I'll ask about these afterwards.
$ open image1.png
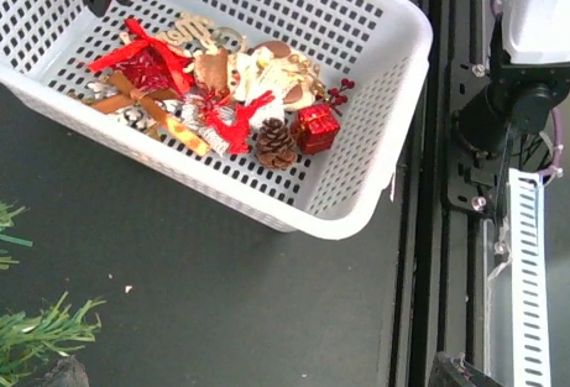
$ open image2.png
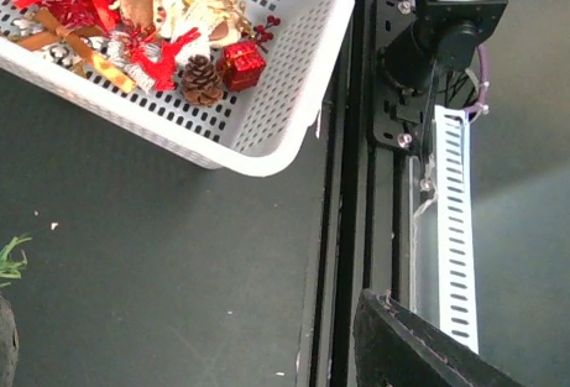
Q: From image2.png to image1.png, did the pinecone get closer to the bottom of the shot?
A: Yes
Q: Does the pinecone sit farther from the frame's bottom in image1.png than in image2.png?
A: No
